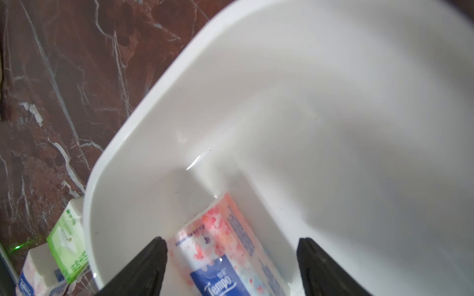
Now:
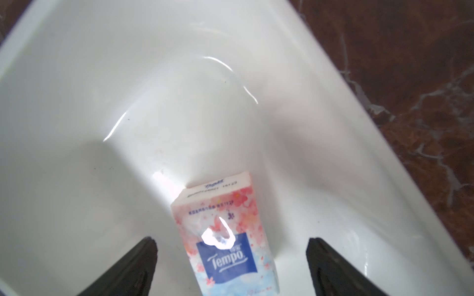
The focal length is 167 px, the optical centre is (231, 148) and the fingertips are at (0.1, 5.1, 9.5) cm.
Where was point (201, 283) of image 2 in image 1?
out of view
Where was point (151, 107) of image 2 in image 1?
[233, 140]
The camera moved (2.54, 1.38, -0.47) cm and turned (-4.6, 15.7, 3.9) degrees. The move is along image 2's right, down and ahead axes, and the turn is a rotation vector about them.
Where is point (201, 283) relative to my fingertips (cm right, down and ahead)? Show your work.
In image 1: out of view, so can't triangulate
Estimated depth ≈ 10.5 cm
Right of the camera ≈ -1.9 cm
Down from the camera ≈ 7.9 cm
From the fingertips = (right, down, depth) - fingertips = (-1.9, 7.9, 10.5) - (0.1, 5.1, 9.5) = (-2.0, 2.8, 1.0) cm
Is that point where the fingertips would close? no
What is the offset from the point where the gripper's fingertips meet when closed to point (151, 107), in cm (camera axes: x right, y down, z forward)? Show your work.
In image 1: (233, 140)
Lens distortion: small
With the camera's turn undone = (233, 140) rotated by (4.6, -15.7, -3.9) degrees = (185, 127)
Disparity in x = 185 - 151 = 34 px
Pixels from centre = 185 - 231 = -46 px
Depth = (focal length · move right - pixels from centre · move ahead) / disparity = (167 · 2.54 - (-46) · (-0.47)) / 34 = (424.18 - 21.62) / 34 = 402.56 / 34 = 11.8 cm
Right of the camera = (x - centre x) · depth / focal length = (151 - 231) · 11.8 / 167 = -5.7 cm
Down from the camera = (y - centre y) · depth / focal length = (107 - 148) · 11.8 / 167 = -2.9 cm
From the fingertips = (right, down, depth) - fingertips = (-5.7, -2.9, 11.8) - (0.1, 5.1, 9.5) = (-5.8, -8.0, 2.3) cm
Is that point where the fingertips would close? no
